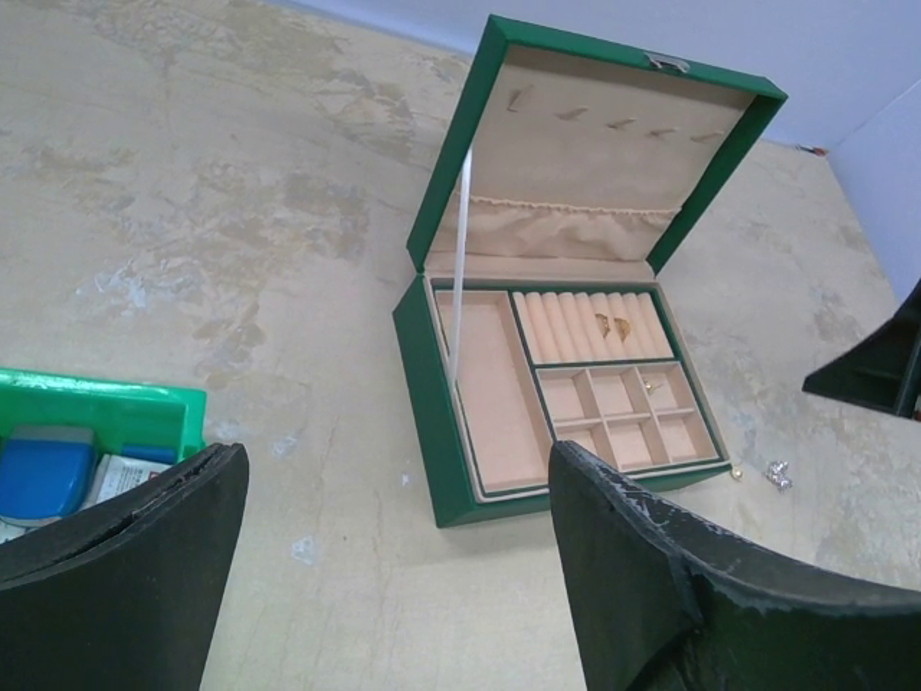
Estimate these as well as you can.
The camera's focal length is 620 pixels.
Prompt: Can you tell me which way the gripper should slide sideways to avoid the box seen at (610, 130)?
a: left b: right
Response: a: left

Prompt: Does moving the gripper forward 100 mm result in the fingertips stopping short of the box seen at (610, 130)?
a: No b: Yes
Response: b: Yes

